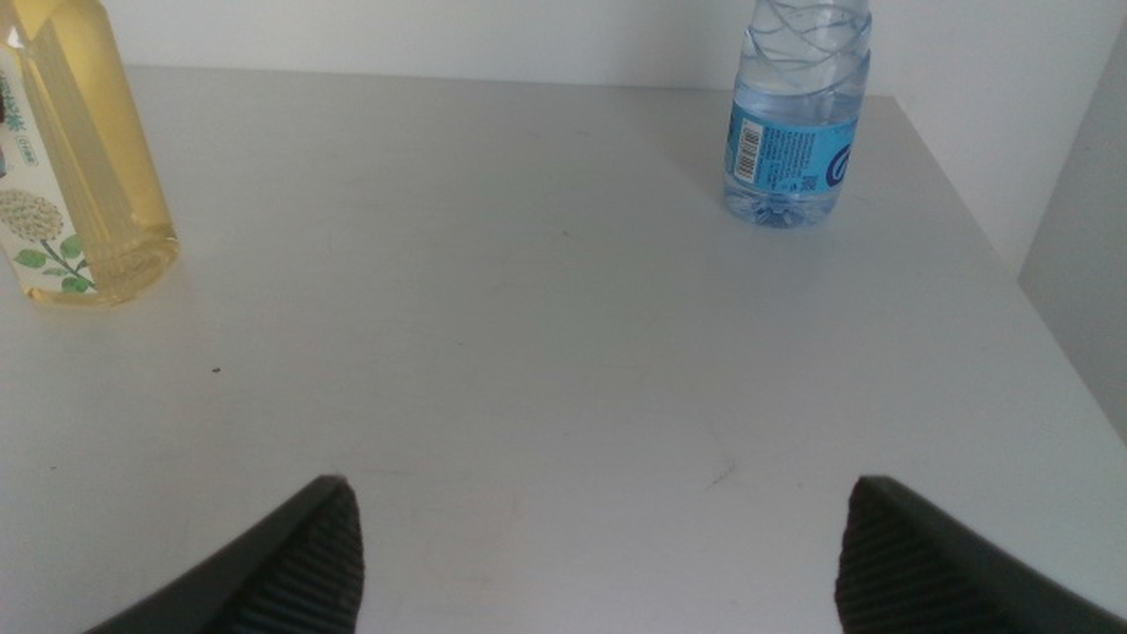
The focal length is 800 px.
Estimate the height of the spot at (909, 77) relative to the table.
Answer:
~0.8 inches.
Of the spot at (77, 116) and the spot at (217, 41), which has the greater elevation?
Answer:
The spot at (77, 116).
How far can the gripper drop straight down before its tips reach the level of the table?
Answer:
~5.2 inches.
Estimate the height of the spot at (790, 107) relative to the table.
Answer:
~2.8 inches.
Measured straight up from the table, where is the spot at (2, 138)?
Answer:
~3.4 inches.
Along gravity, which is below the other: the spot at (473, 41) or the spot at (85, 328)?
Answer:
The spot at (85, 328).
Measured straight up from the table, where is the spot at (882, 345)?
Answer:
~0.0 inches.
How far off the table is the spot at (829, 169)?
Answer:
~1.6 inches.
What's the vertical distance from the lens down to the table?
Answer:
~9.0 inches.
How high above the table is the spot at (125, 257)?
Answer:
~0.7 inches.
